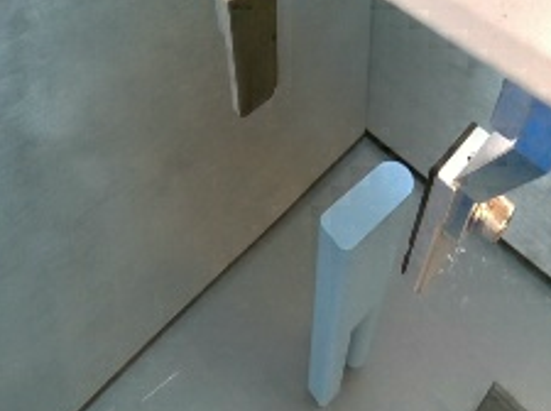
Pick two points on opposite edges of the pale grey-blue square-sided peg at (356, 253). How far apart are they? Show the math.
Physical size ~ 14.4 cm
Opposite edges: (317, 399), (381, 165)
Apparent size = sqrt((381 - 317)**2 + (399 - 165)**2) = 243 px
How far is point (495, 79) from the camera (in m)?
0.361
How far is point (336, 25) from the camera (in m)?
0.391
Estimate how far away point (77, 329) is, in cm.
27.4
